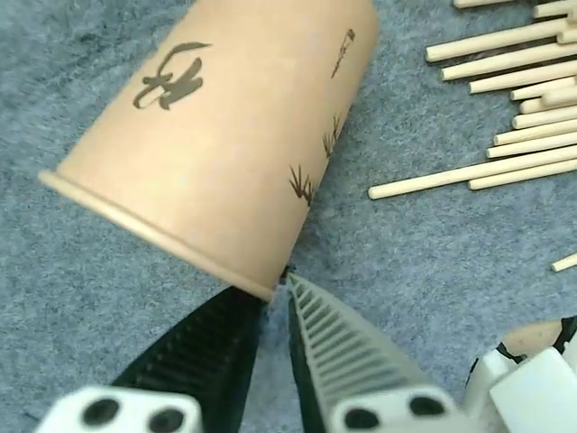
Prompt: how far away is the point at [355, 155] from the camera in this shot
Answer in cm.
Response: About 17.5 cm.

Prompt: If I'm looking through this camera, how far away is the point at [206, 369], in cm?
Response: About 9.0 cm.

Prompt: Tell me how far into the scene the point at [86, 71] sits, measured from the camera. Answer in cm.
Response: About 15.8 cm.

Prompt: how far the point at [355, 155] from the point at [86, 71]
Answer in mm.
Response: About 112 mm.

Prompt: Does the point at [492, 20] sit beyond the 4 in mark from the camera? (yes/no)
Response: Yes.

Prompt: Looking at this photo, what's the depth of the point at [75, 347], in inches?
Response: About 8.7 in.

